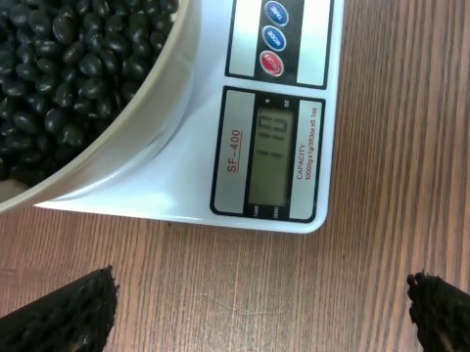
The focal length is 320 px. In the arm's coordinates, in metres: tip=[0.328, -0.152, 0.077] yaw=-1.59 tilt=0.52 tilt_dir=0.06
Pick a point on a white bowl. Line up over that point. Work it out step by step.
White bowl: pixel (145, 125)
Where the gripper would land: (276, 245)
Offset right in the image: about -0.040 m
Offset up in the image: about 0.049 m
Image right, in the arm's axes = (cos(yaw), sin(yaw)) = (cos(-1.59), sin(-1.59)) = (-0.019, -1.000)
Image up, in the arm's axes = (-sin(yaw), cos(yaw)) = (1.000, -0.019)
Move = offset right * image right + offset up * image up = -0.040 * (-0.019, -1.000) + 0.049 * (1.000, -0.019) = (0.050, 0.039) m
New position = tip + move = (0.328, -0.152) + (0.050, 0.039) = (0.378, -0.113) m
Length of the move = sqrt(0.050^2 + 0.039^2) = 0.063 m
Lined up before moving (within 0.02 m)? 0.063 >= 0.02, so no
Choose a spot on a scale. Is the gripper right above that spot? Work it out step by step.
Scale: pixel (238, 172)
Where the gripper would land: (276, 245)
Offset right in the image: about -0.020 m
Offset up in the image: about 0.041 m
Image right, in the arm's axes = (cos(yaw), sin(yaw)) = (cos(-1.59), sin(-1.59)) = (-0.019, -1.000)
Image up, in the arm's axes = (-sin(yaw), cos(yaw)) = (1.000, -0.019)
Move = offset right * image right + offset up * image up = -0.020 * (-0.019, -1.000) + 0.041 * (1.000, -0.019) = (0.041, 0.019) m
New position = tip + move = (0.328, -0.152) + (0.041, 0.019) = (0.369, -0.133) m
Length of the move = sqrt(0.041^2 + 0.019^2) = 0.045 m
Lined up (within 0.02 m)? 0.045 >= 0.02, so no
